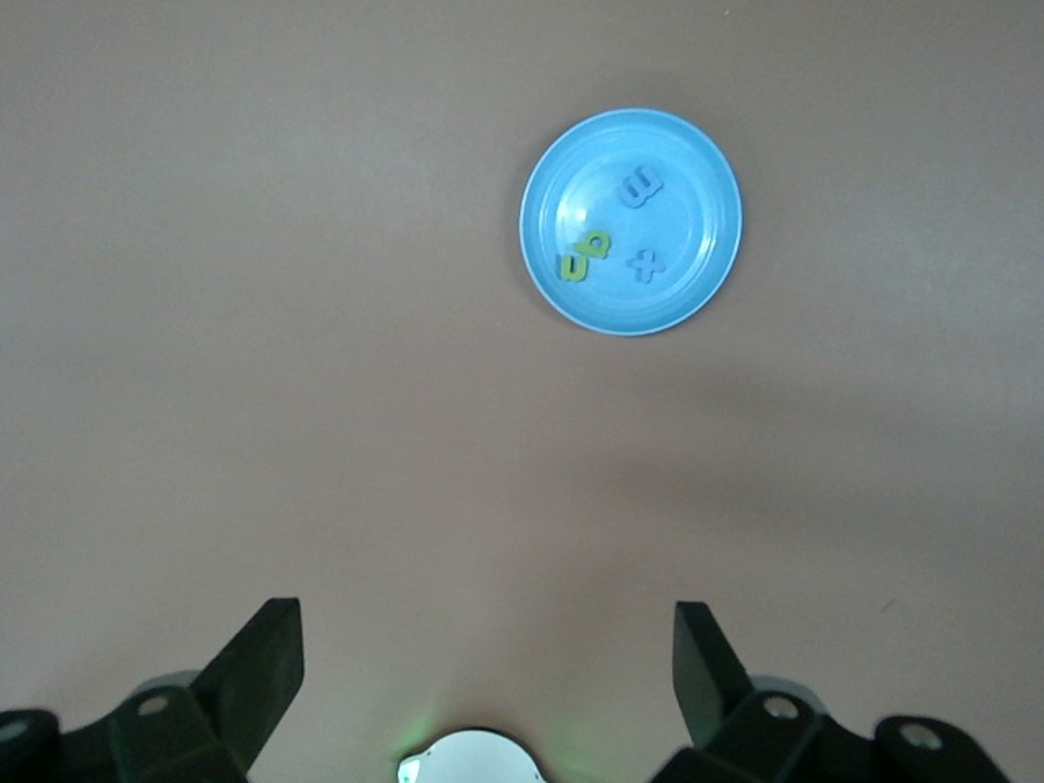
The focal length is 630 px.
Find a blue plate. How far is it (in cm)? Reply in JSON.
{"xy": [632, 211], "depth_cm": 58.7}
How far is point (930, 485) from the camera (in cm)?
62.6
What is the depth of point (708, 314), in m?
0.607
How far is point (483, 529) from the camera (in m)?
0.667
